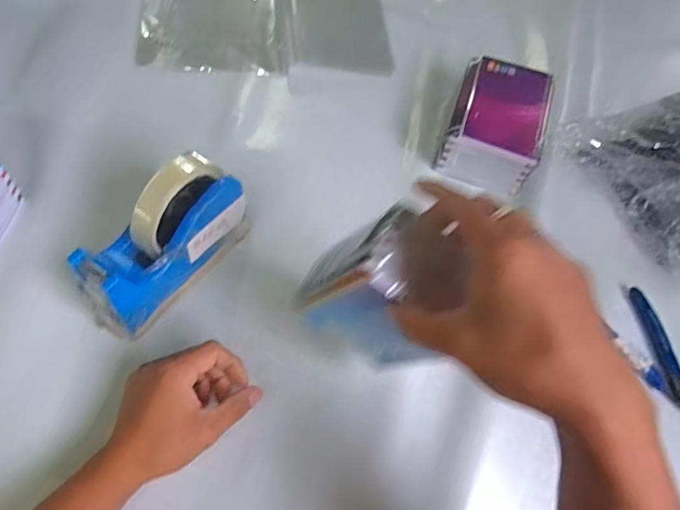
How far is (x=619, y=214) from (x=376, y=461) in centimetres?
36.2

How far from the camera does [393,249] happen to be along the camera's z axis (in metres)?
0.29

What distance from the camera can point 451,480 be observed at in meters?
0.39

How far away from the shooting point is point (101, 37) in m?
0.56

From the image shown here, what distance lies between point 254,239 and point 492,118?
10.88 inches

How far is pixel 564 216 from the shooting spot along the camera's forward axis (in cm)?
54.0

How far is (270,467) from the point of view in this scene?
372 millimetres

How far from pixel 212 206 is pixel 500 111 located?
12.55 inches

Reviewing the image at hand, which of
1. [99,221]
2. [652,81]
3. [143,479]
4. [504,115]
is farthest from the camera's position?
[652,81]

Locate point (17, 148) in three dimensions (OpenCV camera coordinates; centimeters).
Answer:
(-33.4, -11.0, 47.3)

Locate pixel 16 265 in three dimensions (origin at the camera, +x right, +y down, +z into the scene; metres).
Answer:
(-0.303, 0.010, 0.423)

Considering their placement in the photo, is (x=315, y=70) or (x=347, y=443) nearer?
(x=347, y=443)

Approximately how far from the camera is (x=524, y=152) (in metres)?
0.51

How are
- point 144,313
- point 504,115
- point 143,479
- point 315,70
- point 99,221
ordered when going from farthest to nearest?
1. point 315,70
2. point 504,115
3. point 99,221
4. point 144,313
5. point 143,479

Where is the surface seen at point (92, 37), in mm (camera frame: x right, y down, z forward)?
(-299, -261, 563)

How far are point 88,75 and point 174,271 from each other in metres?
0.30

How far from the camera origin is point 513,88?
0.55m

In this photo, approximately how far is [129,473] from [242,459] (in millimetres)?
87

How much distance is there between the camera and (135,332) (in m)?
0.40

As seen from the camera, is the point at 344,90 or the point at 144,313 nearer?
the point at 144,313

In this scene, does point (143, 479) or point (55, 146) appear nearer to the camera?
point (143, 479)

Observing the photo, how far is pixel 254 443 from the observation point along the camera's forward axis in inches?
14.84

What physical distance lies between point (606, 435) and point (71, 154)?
1.672ft
